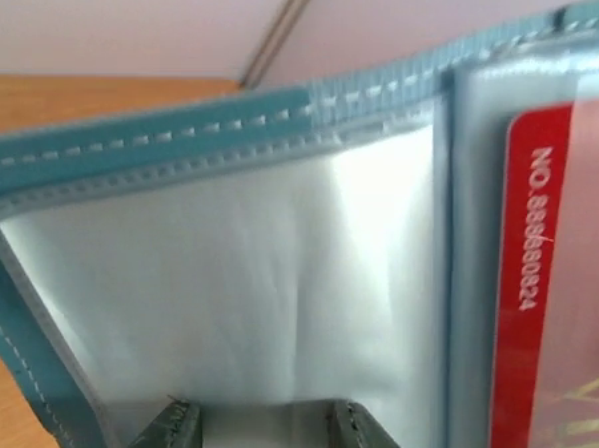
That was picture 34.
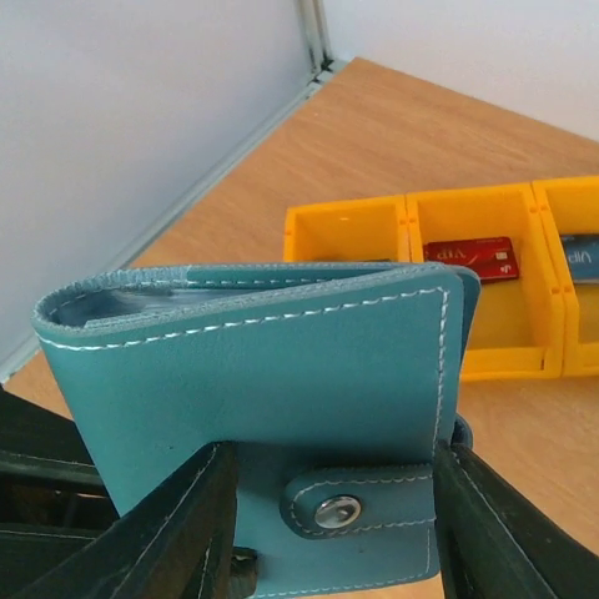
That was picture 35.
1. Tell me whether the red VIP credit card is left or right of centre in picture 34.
Right
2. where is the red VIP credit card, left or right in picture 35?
Right
